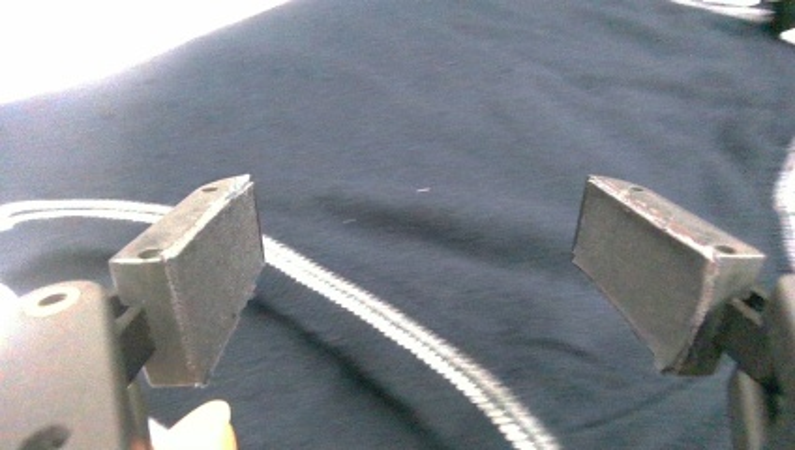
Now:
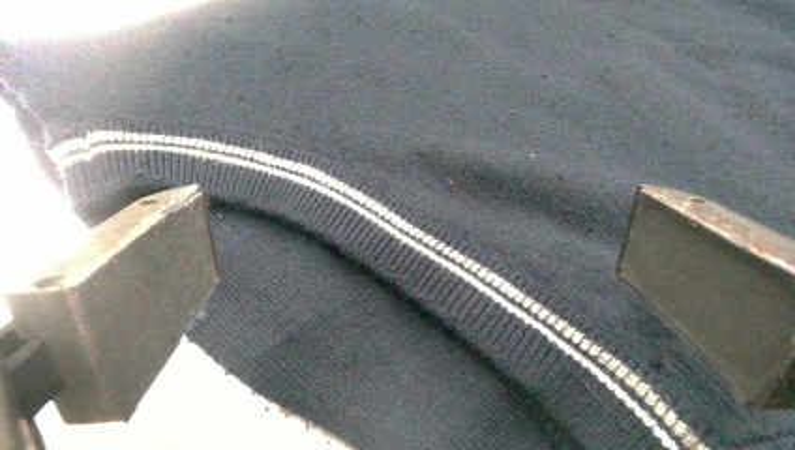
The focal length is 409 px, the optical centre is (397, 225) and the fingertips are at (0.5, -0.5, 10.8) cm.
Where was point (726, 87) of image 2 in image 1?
[605, 111]
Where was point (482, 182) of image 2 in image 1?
[377, 219]
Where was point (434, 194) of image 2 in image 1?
[333, 233]
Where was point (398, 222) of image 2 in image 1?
[294, 263]
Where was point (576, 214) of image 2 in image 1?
[459, 241]
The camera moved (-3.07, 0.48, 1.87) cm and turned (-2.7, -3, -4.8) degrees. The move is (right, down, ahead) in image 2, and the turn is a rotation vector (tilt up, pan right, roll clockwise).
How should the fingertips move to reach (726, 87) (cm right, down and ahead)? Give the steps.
Same point in image 1: (605, 111)
Lens distortion: small
Corrected for the turn = (605, 111) rotated by (2.7, 3, 4.8) degrees = (646, 106)
Shift in x = 646 − 726 = -80 px
Pixels from centre = 646 − 397 = 249 px
Depth = (focal length × move right − pixels from centre × move ahead) ÷ shift = (409 × (-3.07) − 249 × 1.87) ÷ (-80) = (-1255.63 − 465.63) ÷ (-80) = -1721.26 ÷ (-80) = 21.5 cm
Right of the camera ≈ 17.5 cm
Down from the camera ≈ -7.4 cm
From the fingertips = (right, down, depth) − fingertips = (17.5, -7.4, 21.5) − (0.5, -0.5, 10.8) = (17.0, -6.9, 10.7) cm
If I closed now, would that point be between the fingertips? no
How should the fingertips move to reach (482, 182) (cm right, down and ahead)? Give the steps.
Same point in image 1: (377, 219)
Lens distortion: small
Corrected for the turn = (377, 219) rotated by (2.7, 3, 4.8) degrees = (400, 199)
Shift in x = 400 − 482 = -82 px
Pixels from centre = 400 − 397 = 3 px
Depth = (focal length × move right − pixels from centre × move ahead) ÷ shift = (409 × (-3.07) − 3 × 1.87) ÷ (-82) = (-1255.63 − 5.61) ÷ (-82) = -1261.24 ÷ (-82) = 15.4 cm
Right of the camera = (x − centre x) × depth ÷ focal length = (482 − 397) × 15.4 ÷ 409 = 3.2 cm
Down from the camera = (y − centre y) × depth ÷ focal length = (182 − 225) × 15.4 ÷ 409 = -1.6 cm
From the fingertips = (right, down, depth) − fingertips = (3.2, -1.6, 15.4) − (0.5, -0.5, 10.8) = (2.7, -1.1, 4.6) cm
If I closed now, would that point be between the fingertips? no
